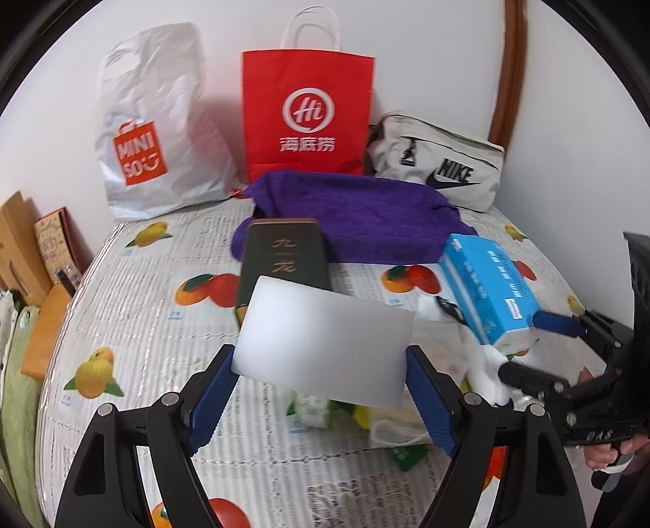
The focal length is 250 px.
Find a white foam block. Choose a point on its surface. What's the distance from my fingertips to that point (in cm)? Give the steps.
Where the fingertips would meet: at (320, 347), depth: about 13.1 cm
White foam block: at (308, 340), depth: about 10.7 cm
Ahead = object depth - fingertip depth = 10.7 - 13.1 = -2.4 cm
Right of the fingertips: about -0.5 cm
Down from the fingertips: about -1.0 cm
Distance = sqrt(ahead^2 + right^2 + down^2) = sqrt((-2.4)^2 + (-0.5)^2 + (-1.0)^2) = 2.6 cm
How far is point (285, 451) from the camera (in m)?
0.157
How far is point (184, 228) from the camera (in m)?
0.345
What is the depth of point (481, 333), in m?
0.230
